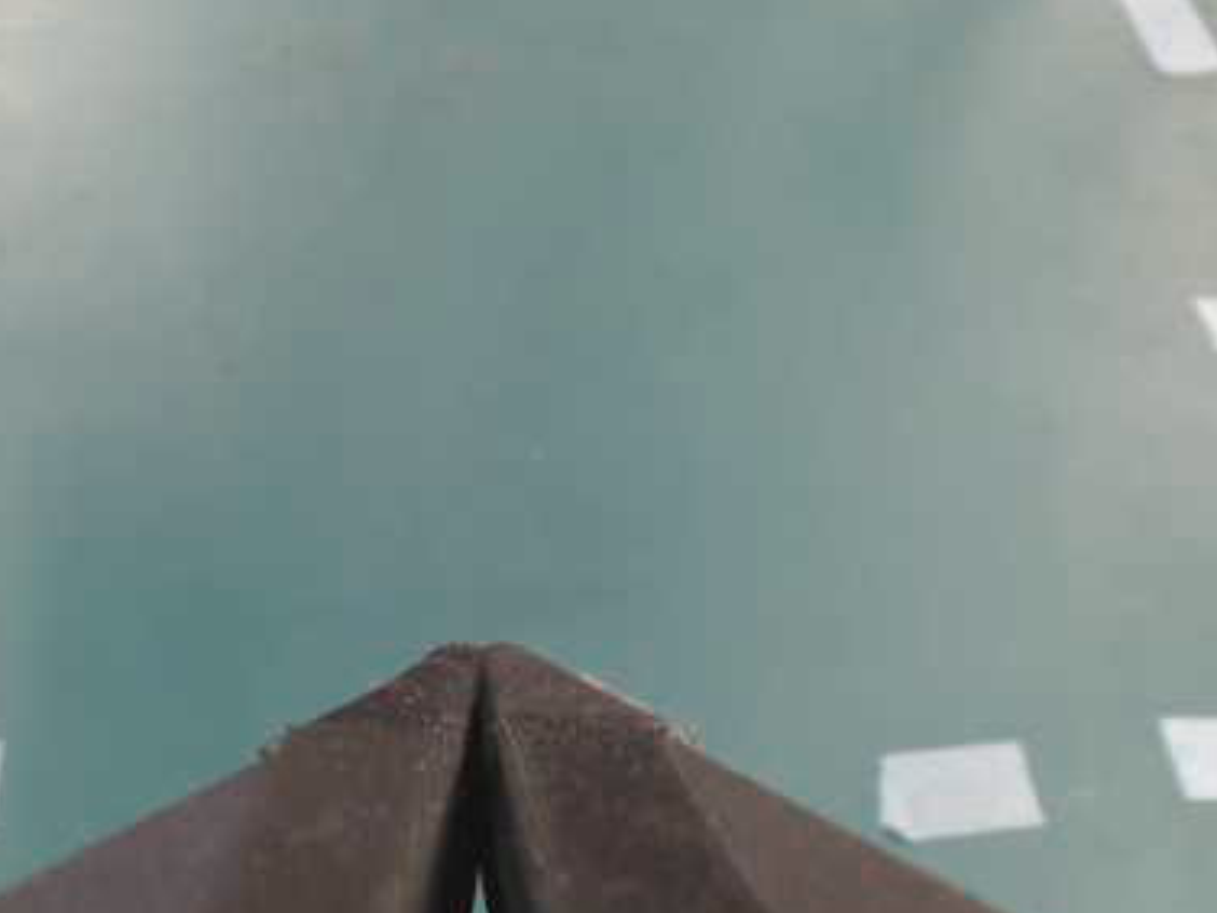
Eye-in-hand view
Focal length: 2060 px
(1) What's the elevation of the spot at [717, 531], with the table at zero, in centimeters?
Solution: 0.0 centimetres
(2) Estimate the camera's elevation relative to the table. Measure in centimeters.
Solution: 25.8 centimetres
